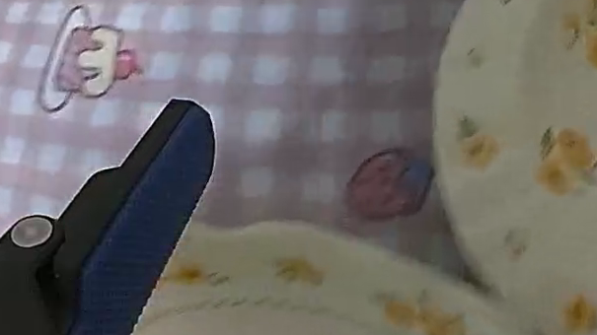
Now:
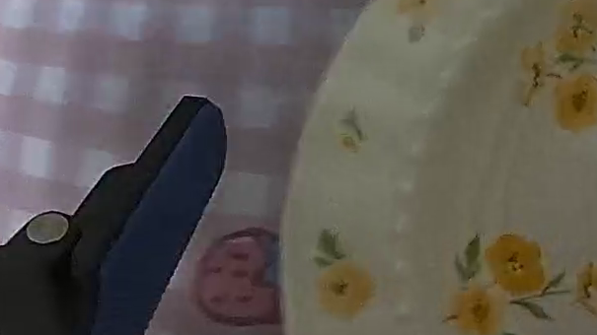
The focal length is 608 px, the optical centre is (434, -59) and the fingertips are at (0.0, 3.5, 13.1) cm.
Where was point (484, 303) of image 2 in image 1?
[557, 171]
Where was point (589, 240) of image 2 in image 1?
out of view
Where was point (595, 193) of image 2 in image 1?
out of view
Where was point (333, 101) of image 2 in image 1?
[452, 55]
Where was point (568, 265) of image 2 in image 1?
out of view
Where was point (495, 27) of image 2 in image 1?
out of view
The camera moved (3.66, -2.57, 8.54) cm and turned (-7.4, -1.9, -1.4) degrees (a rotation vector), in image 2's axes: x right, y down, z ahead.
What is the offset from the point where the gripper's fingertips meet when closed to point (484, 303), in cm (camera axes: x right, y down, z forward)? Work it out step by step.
In image 1: (557, 171)
Lens distortion: too large to triangulate
Estimated depth ~ 11.7 cm
Right of the camera ~ 1.1 cm
Down from the camera ~ 8.0 cm
Offset = (right, down, depth) - fingertips = (1.1, 8.0, 11.7) - (0.0, 3.5, 13.1) = (1.1, 4.5, -1.4) cm
Between the fingers? no
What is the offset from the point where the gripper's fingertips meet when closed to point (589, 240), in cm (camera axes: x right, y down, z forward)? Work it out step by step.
In image 1: out of view, so can't triangulate
Estimated depth ~ 13.0 cm
Right of the camera ~ 3.7 cm
Down from the camera ~ 7.2 cm
Offset = (right, down, depth) - fingertips = (3.7, 7.2, 13.0) - (0.0, 3.5, 13.1) = (3.7, 3.7, -0.1) cm
Between the fingers? no
